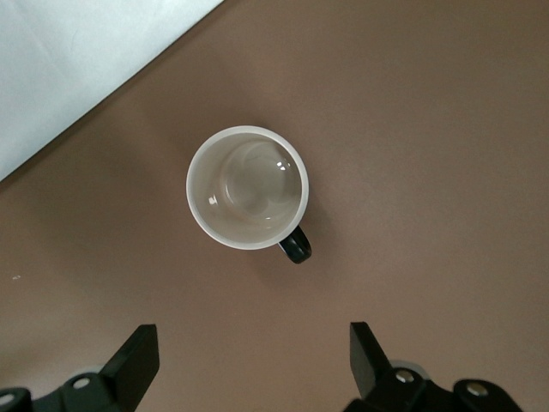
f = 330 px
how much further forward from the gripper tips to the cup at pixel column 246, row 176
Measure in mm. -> 182
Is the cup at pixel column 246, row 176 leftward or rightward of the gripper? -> left
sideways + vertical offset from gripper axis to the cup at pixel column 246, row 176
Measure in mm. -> left: 18, up: 70
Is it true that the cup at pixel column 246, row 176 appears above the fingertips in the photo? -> yes
